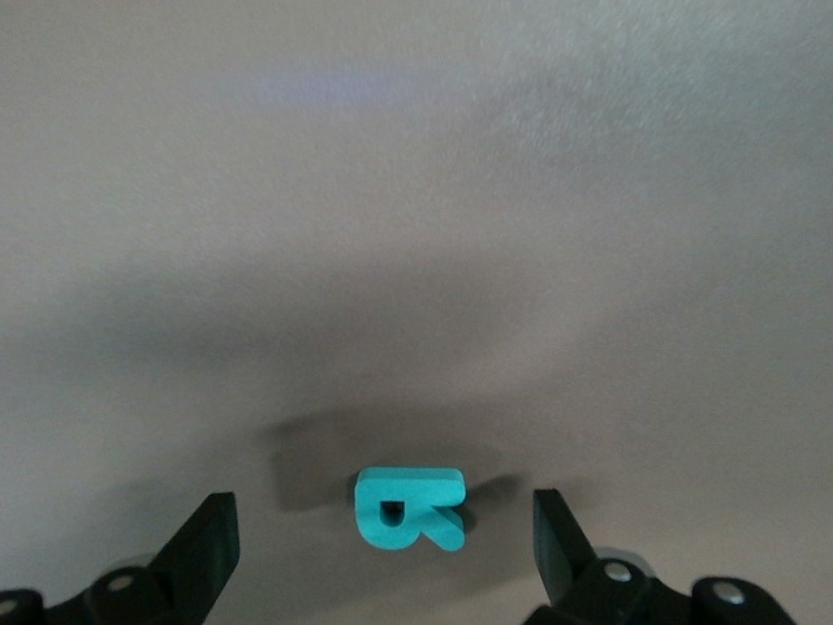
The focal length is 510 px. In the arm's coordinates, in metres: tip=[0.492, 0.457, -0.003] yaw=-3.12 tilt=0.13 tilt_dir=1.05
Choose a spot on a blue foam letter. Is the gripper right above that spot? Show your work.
Blue foam letter: at (421, 494)
Spot straight below the gripper: (386, 497)
Error right in the picture ≈ 0.012 m
Error up in the picture ≈ 0.006 m
Picture right, in the arm's axes = (cos(yaw), sin(yaw)) = (cos(-3.12), sin(-3.12)) = (-1.000, -0.022)
Picture up, in the arm's axes = (-sin(yaw), cos(yaw)) = (0.022, -1.000)
Move = error right * picture right + error up * picture up = 0.012 * (-1.000, -0.022) + 0.006 * (0.022, -1.000) = (-0.012, -0.006) m
Target = tip + move = (0.492, 0.457) + (-0.012, -0.006) = (0.480, 0.451) m
Length of the move = sqrt((-0.012)^2 + (-0.006)^2) = 0.013 m
Lined up (within 0.02 m)? 0.013 < 0.02, so yes
